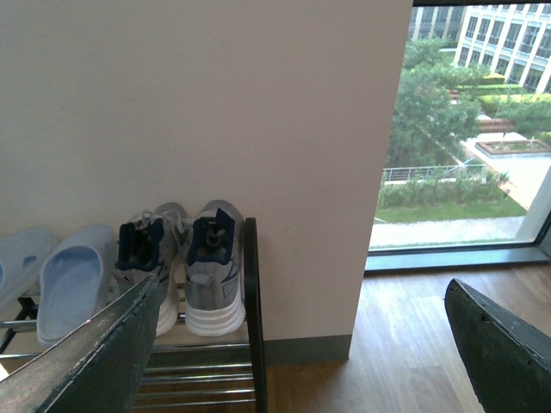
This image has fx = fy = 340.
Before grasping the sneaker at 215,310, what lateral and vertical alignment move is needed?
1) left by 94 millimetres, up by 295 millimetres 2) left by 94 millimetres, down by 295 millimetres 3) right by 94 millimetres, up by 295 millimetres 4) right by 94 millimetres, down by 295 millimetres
2
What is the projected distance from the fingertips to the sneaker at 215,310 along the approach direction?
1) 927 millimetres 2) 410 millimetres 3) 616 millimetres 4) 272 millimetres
4
